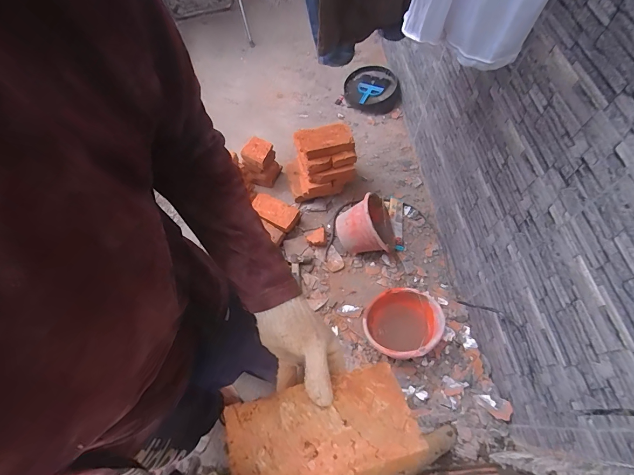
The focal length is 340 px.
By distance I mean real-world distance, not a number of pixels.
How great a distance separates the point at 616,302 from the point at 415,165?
1063 millimetres

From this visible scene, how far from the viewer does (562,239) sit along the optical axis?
0.769m

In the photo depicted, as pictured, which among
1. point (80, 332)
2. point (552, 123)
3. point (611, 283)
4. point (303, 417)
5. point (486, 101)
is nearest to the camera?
point (80, 332)

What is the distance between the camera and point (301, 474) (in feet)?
1.033

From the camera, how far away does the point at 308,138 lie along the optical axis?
1.299 metres

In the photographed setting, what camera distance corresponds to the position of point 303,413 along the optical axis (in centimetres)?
35.6

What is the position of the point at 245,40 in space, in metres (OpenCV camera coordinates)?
(-0.447, -1.226, 2.123)

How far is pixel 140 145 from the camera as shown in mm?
227

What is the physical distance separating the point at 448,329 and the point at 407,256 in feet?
1.043

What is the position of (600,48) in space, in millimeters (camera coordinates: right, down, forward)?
(521, -348, 628)

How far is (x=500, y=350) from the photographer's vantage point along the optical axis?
105.7 centimetres

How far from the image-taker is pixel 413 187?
154.7 centimetres

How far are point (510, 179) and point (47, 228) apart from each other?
1.009 metres

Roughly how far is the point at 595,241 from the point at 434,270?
0.682m

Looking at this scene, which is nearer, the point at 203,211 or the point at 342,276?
the point at 203,211

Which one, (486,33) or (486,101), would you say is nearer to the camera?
(486,33)

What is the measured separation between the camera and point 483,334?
45.16 inches

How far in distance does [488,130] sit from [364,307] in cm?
71.9

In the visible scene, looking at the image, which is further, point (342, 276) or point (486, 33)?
point (342, 276)

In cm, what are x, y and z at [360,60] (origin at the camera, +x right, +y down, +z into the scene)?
(25.7, -103.6, 200.1)

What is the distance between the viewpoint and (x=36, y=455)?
0.676 feet

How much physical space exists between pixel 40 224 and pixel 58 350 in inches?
3.01

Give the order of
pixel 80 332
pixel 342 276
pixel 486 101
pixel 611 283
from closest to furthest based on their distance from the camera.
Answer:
1. pixel 80 332
2. pixel 611 283
3. pixel 486 101
4. pixel 342 276
